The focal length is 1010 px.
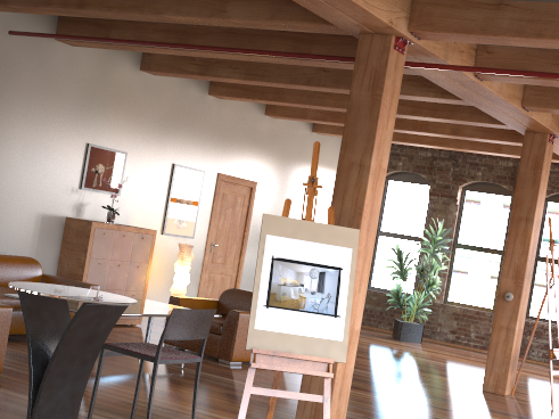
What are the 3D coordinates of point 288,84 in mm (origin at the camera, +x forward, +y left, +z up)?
(11647, -112, 1425)

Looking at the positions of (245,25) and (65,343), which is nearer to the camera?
(65,343)

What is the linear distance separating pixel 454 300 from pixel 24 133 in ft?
27.9

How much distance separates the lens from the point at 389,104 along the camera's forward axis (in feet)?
25.6

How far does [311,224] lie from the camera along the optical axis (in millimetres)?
7066

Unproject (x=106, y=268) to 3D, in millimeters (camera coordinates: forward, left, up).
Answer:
(12064, 2013, -692)

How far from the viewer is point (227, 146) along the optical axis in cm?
1452

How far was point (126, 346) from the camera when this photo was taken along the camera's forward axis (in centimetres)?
551

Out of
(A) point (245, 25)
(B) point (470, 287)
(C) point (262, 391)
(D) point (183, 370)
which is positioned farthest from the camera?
(B) point (470, 287)

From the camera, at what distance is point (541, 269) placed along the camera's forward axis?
1636 centimetres

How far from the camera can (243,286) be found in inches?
604

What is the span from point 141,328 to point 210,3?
5.16 metres

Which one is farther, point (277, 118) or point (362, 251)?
point (277, 118)

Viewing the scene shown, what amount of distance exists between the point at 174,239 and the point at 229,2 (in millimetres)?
5764

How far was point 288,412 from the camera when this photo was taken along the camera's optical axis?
27.1 feet

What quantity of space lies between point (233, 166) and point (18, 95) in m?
4.21

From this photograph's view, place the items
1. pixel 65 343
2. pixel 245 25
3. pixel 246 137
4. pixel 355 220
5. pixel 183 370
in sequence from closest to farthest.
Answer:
pixel 65 343 → pixel 355 220 → pixel 245 25 → pixel 183 370 → pixel 246 137

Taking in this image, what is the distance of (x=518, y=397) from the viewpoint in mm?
11422

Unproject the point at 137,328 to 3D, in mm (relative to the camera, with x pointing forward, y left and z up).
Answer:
(12455, 1718, -1451)

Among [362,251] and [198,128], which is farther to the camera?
[198,128]

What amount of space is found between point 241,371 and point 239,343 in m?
0.41

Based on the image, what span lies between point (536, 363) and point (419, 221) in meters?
3.26

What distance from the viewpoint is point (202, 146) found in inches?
552
